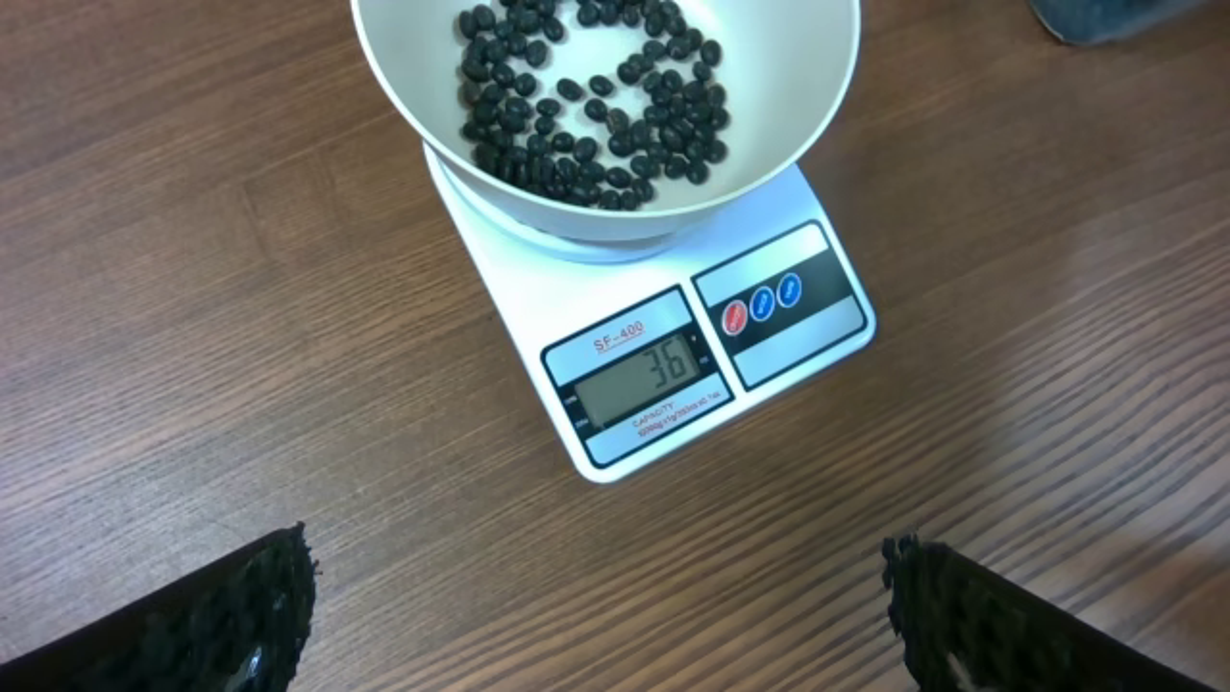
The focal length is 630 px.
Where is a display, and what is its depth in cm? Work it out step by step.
Position in the image: (656, 371)
Edges: (584, 408), (690, 355)
Apparent span = √((690 - 584)² + (408 - 355)²) = 119 px
True span ≈ 5.1 cm
Depth = focal length · true span / apparent span = 630 · 5.1 / 119 = 27.0 cm
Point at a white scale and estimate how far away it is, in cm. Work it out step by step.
Position in the image: (673, 327)
Edges: (506, 322), (800, 175)
Apparent span = √((800 - 506)² + (322 - 175)²) = 329 px
True span ≈ 14.8 cm
Depth = focal length · true span / apparent span = 630 · 14.8 / 329 = 28.3 cm
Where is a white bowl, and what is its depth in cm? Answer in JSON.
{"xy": [788, 39], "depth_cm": 24.2}
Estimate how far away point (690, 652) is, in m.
0.262
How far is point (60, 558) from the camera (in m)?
0.241
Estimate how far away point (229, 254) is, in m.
0.271
